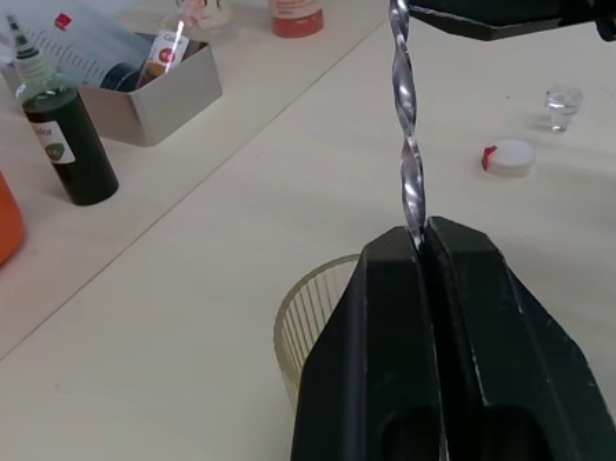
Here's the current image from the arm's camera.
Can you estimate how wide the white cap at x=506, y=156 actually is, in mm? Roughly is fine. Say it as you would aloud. Thirty-eight millimetres
